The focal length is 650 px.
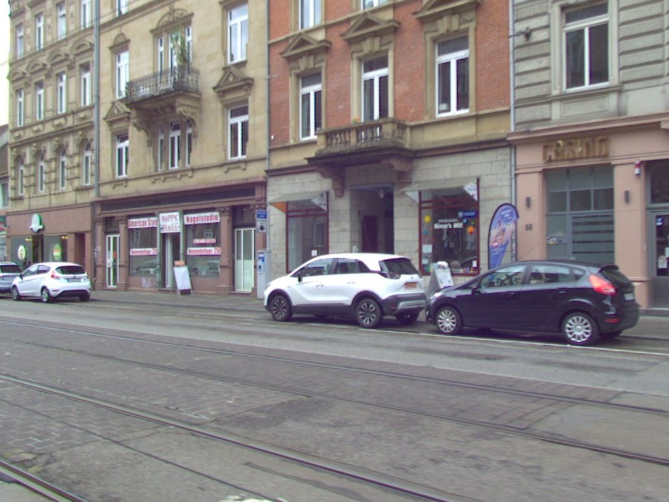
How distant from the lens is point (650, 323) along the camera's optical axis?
1250 cm

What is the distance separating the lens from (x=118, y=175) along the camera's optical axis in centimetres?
2946

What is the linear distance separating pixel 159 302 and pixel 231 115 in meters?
7.66

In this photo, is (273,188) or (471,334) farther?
(273,188)

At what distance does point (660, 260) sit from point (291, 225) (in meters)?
11.8

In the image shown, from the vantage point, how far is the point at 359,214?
20327 millimetres

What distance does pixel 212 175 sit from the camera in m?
24.4

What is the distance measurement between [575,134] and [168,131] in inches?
666

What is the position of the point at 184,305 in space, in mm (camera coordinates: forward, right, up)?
(20784, -4862, -1699)

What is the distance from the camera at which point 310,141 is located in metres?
21.2

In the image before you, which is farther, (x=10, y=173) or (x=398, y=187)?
(x=10, y=173)

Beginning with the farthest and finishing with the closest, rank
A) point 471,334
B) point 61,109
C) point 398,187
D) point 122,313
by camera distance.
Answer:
point 61,109 > point 398,187 > point 122,313 > point 471,334

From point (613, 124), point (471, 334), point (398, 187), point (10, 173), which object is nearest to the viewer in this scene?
point (471, 334)

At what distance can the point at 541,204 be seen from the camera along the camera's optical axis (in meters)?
16.3

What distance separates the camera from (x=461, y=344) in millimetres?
9973

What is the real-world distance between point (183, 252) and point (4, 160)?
2423 centimetres

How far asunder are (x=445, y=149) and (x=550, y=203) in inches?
123

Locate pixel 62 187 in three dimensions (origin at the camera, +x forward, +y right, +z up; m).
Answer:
(32.69, -13.96, 3.17)

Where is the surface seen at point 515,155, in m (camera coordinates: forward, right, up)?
(16.61, 4.61, 2.36)

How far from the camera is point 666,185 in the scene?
16325 mm

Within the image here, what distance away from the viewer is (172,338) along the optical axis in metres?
10.8

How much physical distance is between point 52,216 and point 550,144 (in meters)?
25.1

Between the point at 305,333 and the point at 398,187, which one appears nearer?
the point at 305,333
